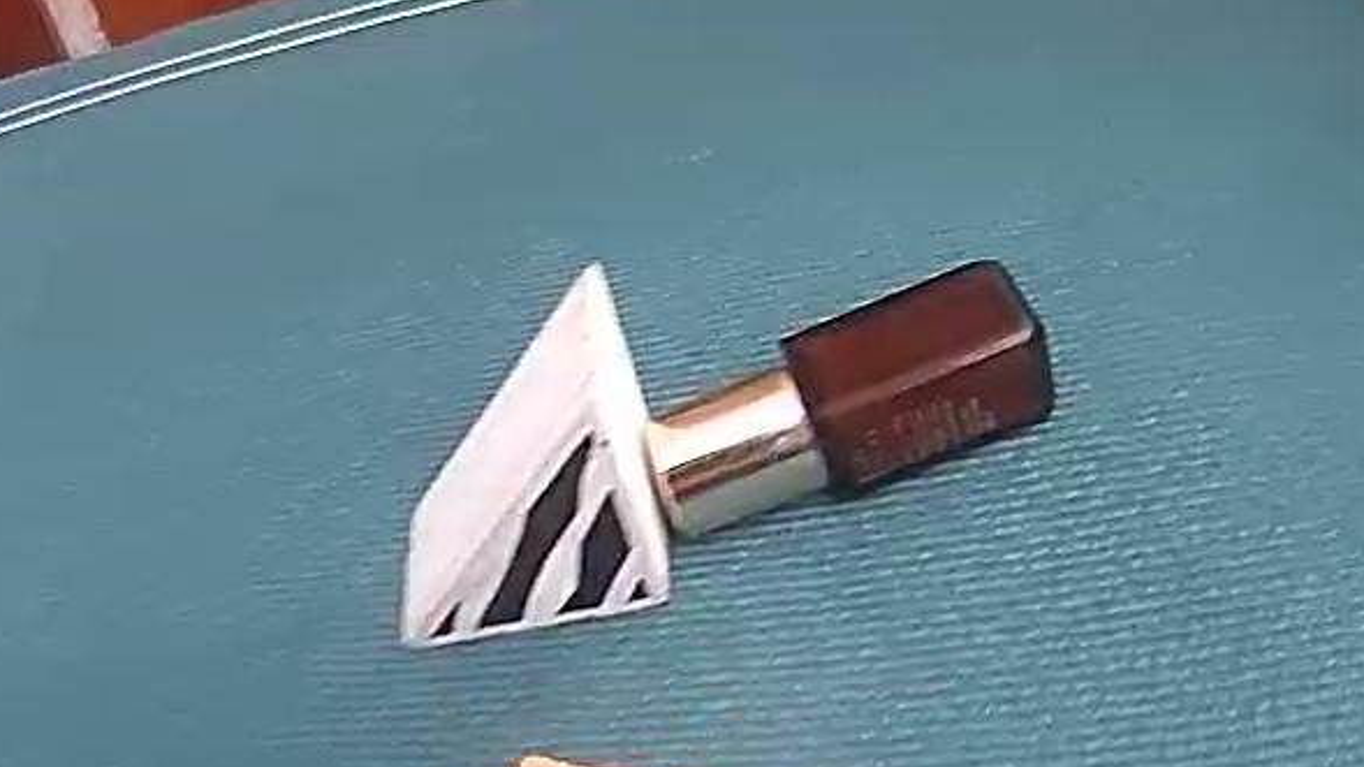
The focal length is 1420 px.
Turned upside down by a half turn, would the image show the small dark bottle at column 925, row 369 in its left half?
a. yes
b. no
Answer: a
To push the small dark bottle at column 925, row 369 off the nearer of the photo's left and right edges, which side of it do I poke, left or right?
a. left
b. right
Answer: a
